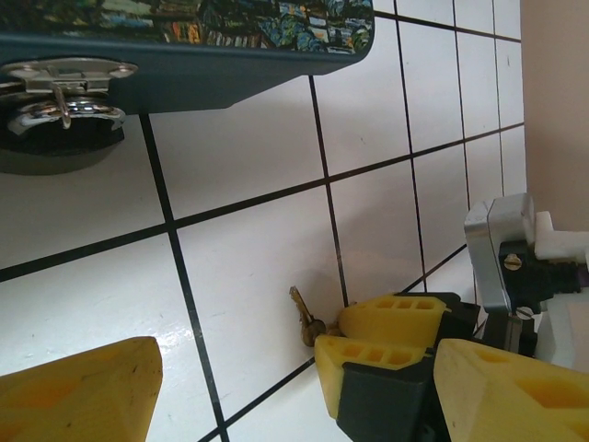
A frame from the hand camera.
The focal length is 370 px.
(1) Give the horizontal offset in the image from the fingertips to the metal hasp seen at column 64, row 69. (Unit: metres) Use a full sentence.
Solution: The horizontal offset in the image from the tool tip to the metal hasp seen at column 64, row 69 is 0.043 m left.
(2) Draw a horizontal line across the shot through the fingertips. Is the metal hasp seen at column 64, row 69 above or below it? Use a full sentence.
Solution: The metal hasp seen at column 64, row 69 appears above the fingertips in the shot.
